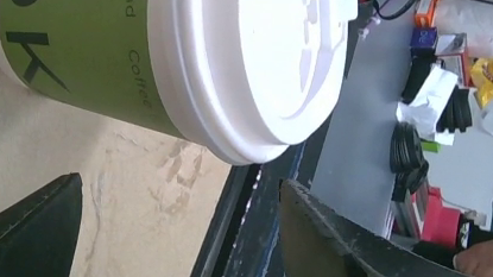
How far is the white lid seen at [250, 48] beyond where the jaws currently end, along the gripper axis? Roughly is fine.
1 centimetre
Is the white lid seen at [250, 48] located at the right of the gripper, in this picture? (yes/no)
yes
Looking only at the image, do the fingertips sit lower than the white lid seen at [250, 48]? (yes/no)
yes
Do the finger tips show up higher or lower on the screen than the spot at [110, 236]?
higher
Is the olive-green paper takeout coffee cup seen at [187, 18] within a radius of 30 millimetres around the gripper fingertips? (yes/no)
no
